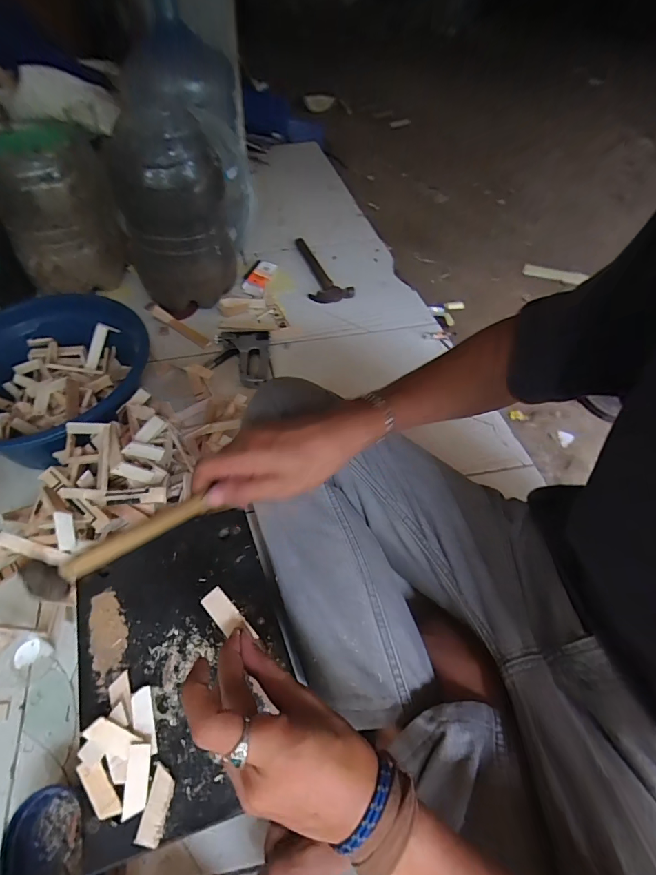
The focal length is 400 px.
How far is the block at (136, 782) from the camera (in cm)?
34.3
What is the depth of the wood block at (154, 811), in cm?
33.4
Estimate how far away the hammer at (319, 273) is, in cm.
103.7
